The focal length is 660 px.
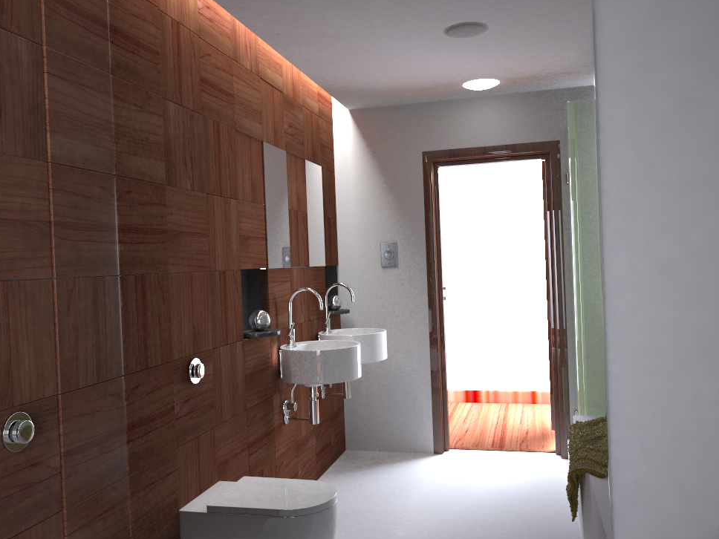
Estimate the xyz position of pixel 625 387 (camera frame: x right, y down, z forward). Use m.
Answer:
(0.69, 0.31, 1.73)

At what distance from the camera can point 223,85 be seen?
6.48 ft

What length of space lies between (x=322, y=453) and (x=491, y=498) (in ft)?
1.61

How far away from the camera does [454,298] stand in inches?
71.5

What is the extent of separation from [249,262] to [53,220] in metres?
0.55

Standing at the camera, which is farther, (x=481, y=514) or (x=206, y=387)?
(x=206, y=387)

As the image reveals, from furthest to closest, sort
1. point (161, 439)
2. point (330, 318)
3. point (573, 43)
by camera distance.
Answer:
1. point (161, 439)
2. point (330, 318)
3. point (573, 43)

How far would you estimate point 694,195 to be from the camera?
1682 mm

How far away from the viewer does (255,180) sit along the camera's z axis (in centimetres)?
196

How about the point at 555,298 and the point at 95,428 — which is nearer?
the point at 555,298

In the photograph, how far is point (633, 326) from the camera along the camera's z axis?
5.65ft

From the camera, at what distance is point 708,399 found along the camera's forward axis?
1682 mm

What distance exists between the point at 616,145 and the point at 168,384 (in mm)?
1467

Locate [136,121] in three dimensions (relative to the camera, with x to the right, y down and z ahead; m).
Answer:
(-0.70, -0.46, 2.05)

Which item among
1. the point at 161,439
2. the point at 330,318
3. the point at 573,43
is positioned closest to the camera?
the point at 573,43

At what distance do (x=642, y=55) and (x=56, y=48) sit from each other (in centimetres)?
158

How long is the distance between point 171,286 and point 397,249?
722mm

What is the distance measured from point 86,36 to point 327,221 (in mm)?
916

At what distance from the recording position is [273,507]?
1962mm

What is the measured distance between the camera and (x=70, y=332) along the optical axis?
72.5 inches

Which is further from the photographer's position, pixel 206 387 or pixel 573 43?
pixel 206 387

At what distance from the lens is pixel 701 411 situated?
1686mm

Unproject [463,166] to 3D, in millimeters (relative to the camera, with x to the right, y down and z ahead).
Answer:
(285, -281, 1803)
